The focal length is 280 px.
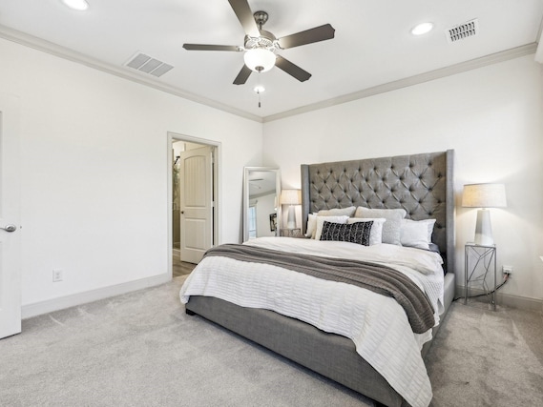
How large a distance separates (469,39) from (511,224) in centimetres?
190

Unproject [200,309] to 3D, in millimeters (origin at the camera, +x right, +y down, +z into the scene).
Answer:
(-641, 958, 2525)

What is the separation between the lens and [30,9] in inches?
88.9

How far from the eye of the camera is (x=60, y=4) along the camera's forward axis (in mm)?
2205

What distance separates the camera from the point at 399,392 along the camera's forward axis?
1.38 meters

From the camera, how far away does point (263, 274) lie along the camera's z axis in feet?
6.92

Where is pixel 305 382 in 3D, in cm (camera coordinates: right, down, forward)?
(21, 109, 172)

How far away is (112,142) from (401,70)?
3.51m

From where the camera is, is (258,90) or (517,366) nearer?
(517,366)

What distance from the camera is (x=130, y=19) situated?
7.89 feet

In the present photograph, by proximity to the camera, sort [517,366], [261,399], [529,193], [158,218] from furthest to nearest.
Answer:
1. [158,218]
2. [529,193]
3. [517,366]
4. [261,399]

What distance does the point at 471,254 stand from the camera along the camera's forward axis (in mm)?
3176

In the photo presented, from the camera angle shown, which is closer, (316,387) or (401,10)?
(316,387)

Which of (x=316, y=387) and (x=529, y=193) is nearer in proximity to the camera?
(x=316, y=387)

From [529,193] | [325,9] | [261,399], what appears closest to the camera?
[261,399]

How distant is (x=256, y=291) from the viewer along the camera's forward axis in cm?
209

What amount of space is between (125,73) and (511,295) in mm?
4946

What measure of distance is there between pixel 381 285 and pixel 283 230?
285 centimetres

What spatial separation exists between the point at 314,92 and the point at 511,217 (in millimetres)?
2778

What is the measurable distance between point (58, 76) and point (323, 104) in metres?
3.36

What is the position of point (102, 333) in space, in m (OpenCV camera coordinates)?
(-1.44, 1.10, 2.35)

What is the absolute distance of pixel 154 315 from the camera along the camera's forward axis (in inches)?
106

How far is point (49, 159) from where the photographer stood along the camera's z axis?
277cm
